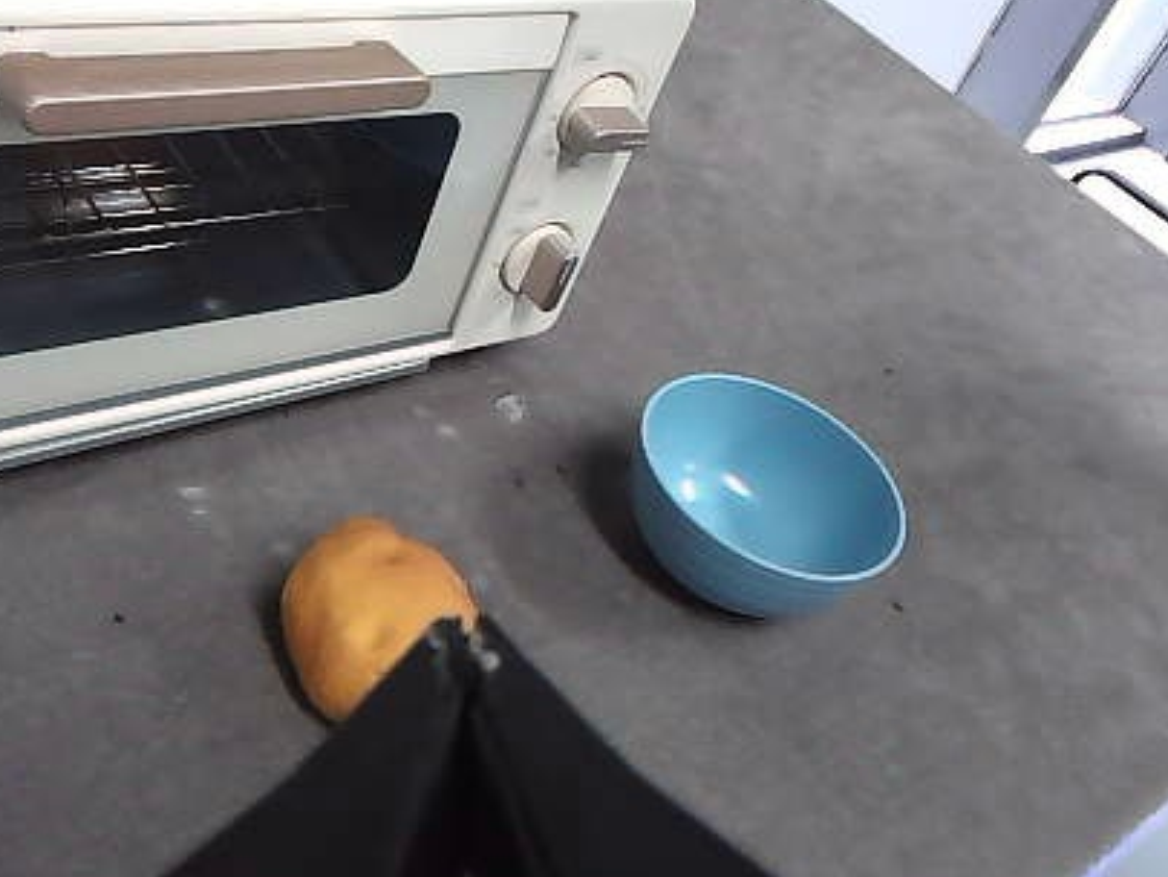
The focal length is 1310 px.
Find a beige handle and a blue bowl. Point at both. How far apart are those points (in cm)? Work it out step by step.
Beige handle: at (53, 93), depth ~ 35.8 cm
Blue bowl: at (765, 503), depth ~ 60.2 cm
Offset in the image plane ~ 28.3 cm
Depth offset = 60.2 - 35.8 = 24.4 cm
Total distance = sqrt(offset in the image plane**2 + depth offset**2) = sqrt(28.3**2 + 24.4**2) = 37.4 cm
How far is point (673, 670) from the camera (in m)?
0.54
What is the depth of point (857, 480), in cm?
58.3
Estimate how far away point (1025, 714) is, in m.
0.58
